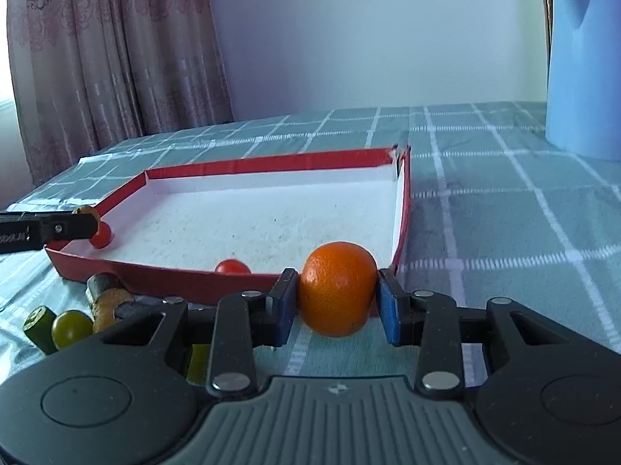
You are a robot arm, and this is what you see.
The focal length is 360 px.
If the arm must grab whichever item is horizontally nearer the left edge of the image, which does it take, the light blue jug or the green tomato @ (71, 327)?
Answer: the green tomato
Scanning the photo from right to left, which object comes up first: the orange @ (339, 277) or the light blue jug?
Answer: the light blue jug
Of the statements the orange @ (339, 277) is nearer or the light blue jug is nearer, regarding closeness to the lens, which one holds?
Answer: the orange is nearer
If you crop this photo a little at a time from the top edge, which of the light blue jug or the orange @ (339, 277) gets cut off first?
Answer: the light blue jug
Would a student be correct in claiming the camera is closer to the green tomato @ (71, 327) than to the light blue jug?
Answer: yes
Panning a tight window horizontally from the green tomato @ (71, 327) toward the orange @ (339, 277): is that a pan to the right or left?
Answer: right
